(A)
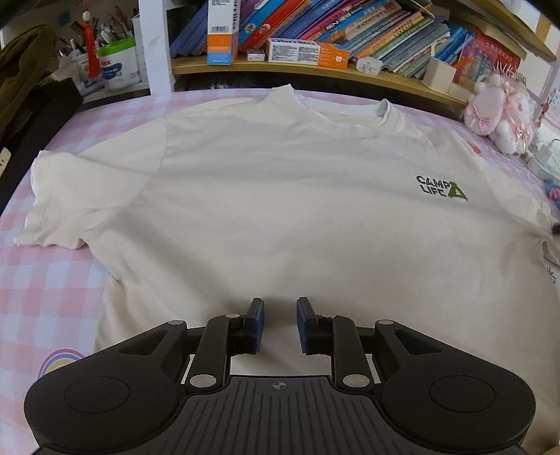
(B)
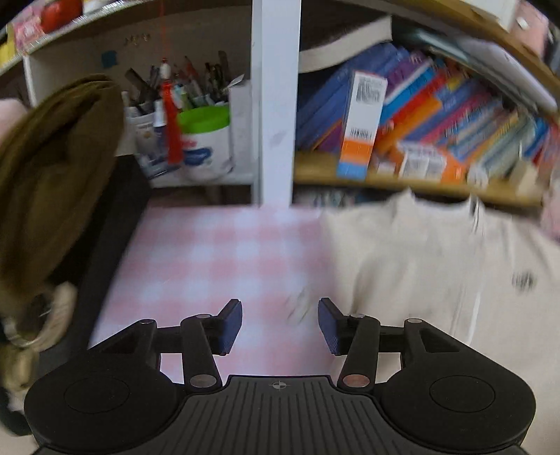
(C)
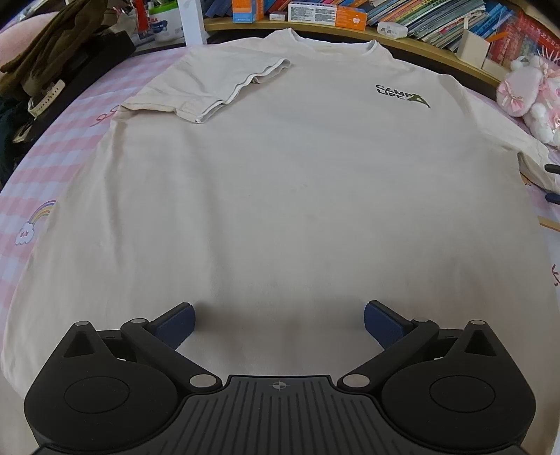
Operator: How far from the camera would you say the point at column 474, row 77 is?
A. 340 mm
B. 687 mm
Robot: A.
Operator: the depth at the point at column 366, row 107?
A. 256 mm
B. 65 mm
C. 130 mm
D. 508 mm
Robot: A.
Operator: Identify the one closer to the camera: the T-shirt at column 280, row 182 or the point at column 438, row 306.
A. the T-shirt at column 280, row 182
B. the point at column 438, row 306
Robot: B.
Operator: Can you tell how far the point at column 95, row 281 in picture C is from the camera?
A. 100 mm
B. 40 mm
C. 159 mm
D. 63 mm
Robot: C.
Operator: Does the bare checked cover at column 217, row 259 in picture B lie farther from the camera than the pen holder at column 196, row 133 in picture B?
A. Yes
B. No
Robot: B.
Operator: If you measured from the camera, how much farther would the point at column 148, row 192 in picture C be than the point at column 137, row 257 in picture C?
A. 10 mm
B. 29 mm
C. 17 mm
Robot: B.
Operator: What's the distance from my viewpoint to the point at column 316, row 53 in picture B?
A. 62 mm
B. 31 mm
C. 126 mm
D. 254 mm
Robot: D.
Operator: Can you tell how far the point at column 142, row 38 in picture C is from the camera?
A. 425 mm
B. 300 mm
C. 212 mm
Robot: A.
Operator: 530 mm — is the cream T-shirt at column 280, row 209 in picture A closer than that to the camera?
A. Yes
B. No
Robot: A.
